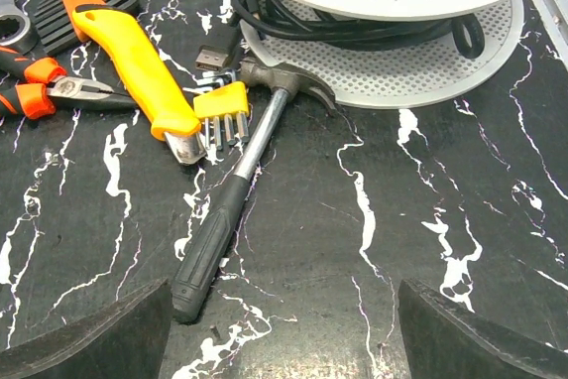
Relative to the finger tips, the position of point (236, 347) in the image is lower.
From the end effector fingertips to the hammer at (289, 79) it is 156 millimeters.
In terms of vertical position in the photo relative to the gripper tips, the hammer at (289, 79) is further up.
